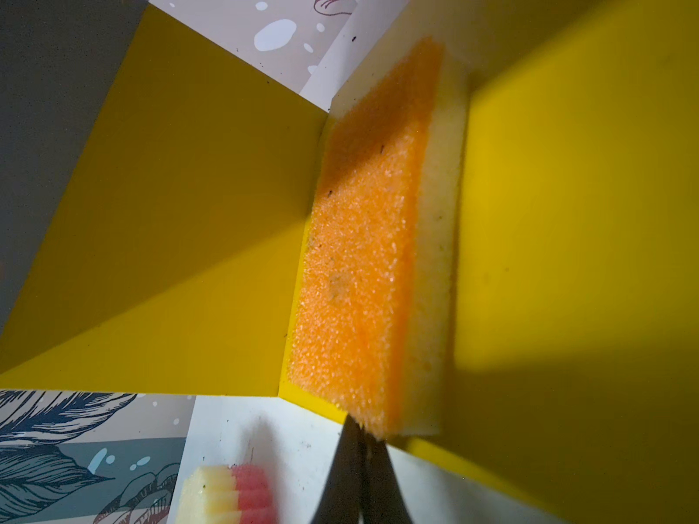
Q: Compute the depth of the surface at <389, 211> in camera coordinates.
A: About 3.4 in.
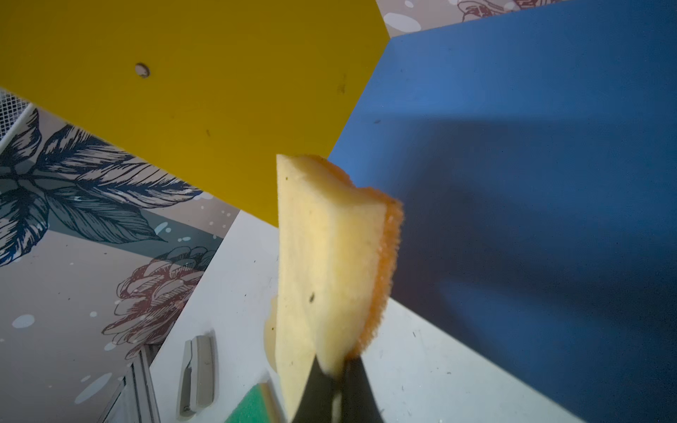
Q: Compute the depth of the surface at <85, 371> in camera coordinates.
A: About 18.8 in.
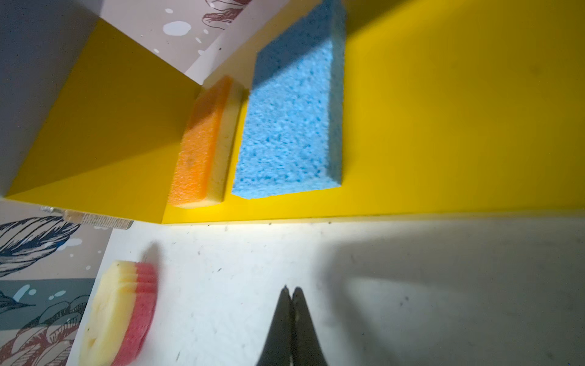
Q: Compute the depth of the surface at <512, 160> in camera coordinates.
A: About 2.6 in.
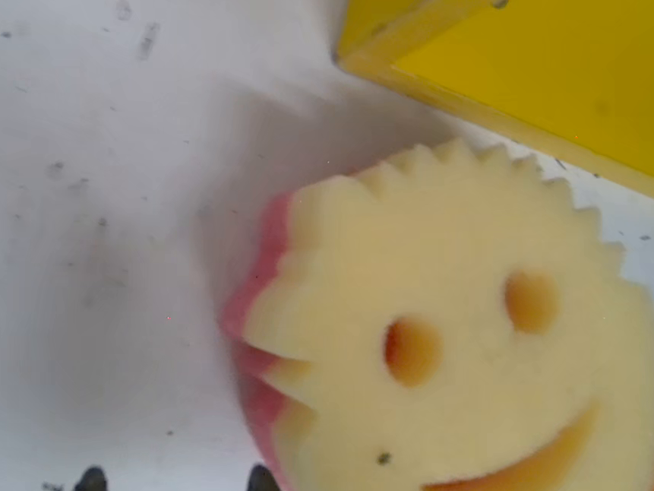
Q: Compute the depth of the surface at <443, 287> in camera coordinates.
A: About 5.4 in.
